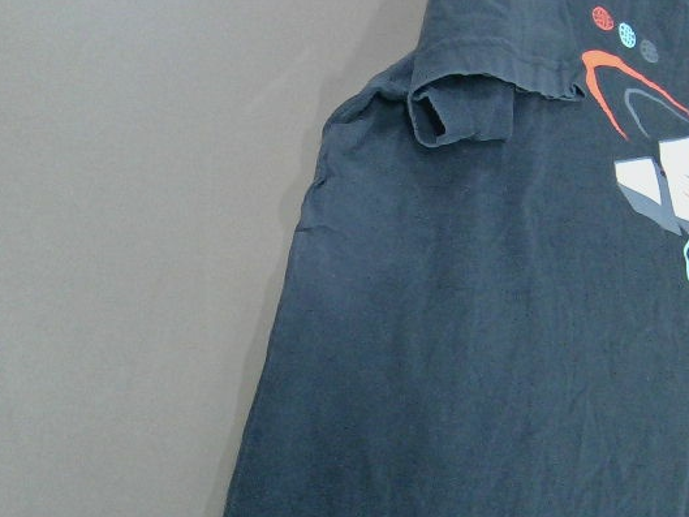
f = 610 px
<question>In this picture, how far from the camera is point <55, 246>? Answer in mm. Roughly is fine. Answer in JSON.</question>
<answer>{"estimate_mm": 222}</answer>
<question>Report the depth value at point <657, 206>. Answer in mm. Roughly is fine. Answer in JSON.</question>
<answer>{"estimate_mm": 383}</answer>
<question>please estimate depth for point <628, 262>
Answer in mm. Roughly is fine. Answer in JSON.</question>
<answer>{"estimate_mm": 358}</answer>
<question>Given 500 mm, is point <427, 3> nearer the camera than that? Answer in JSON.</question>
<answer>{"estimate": true}</answer>
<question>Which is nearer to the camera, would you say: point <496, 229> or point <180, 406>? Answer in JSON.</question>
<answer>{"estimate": "point <180, 406>"}</answer>
